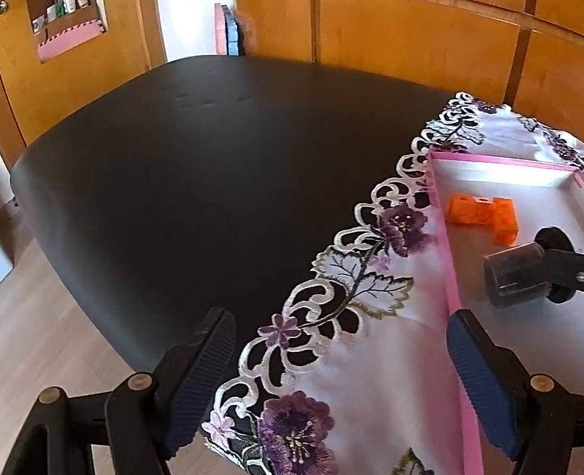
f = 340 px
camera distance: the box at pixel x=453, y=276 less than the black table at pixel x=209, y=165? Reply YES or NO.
YES
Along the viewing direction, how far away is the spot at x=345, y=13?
roughly 0.519m
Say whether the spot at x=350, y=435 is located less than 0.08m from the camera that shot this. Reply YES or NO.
NO
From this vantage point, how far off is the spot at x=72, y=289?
roughly 0.292m
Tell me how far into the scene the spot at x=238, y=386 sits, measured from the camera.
roughly 0.200m
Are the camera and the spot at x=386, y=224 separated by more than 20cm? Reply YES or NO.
YES
